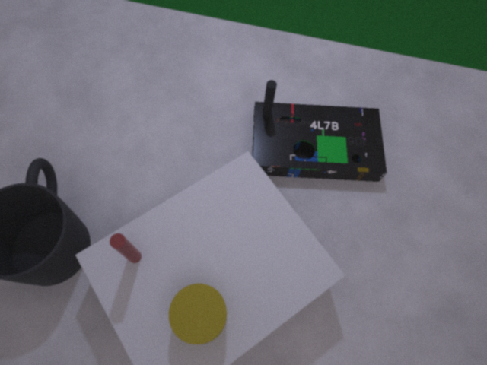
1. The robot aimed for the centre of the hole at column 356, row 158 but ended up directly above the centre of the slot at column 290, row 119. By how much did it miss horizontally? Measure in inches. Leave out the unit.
3.3
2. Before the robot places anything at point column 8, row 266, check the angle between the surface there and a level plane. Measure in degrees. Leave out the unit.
86
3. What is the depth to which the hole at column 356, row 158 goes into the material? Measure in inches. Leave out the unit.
0.4
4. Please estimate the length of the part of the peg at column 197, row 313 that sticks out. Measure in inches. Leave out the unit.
1.1
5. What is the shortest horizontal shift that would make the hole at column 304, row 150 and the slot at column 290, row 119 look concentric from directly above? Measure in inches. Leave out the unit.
1.6
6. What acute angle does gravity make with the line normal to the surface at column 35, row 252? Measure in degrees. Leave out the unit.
0
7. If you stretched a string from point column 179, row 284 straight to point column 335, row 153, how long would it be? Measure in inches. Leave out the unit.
8.4
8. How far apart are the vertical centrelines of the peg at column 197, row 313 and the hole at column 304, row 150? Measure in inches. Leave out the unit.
7.8
